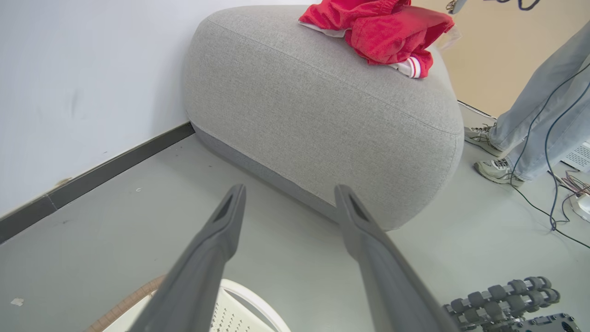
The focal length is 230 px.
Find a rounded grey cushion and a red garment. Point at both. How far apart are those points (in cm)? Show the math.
Rounded grey cushion: pixel (324, 116), depth: about 35.8 cm
Red garment: pixel (392, 29), depth: about 31.0 cm
Difference in the image plane: about 14.5 cm
Depth difference = 35.8 - 31.0 = 4.8 cm
Straight-line distance = sqrt(difference in the image plane^2 + depth difference^2) = sqrt(14.5^2 + 4.8^2) = 15.3 cm
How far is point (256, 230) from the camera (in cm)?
47.9
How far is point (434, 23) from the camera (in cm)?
31.1
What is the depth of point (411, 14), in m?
0.309
